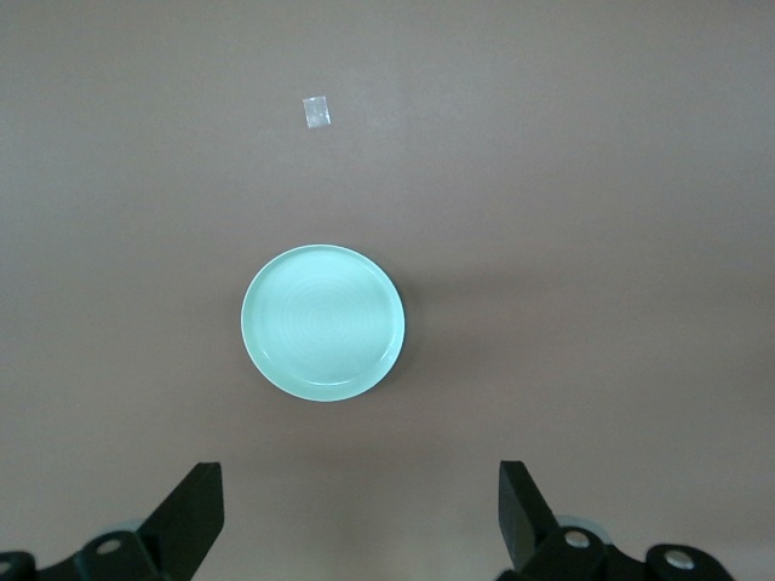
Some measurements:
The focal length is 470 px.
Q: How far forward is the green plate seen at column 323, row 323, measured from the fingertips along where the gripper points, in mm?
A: 385mm from the fingertips.
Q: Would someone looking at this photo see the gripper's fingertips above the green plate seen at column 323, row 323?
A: No.
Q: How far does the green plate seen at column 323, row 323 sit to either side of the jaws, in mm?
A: Roughly 69mm to the left for the green plate seen at column 323, row 323.
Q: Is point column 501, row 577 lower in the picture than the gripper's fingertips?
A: Yes.
